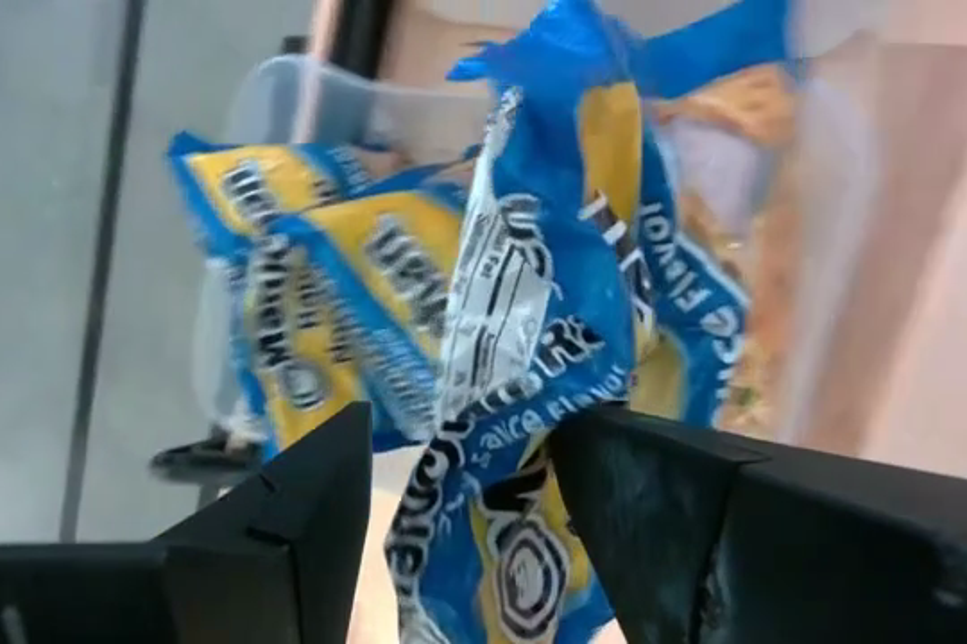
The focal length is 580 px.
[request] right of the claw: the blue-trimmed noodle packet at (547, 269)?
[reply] yep
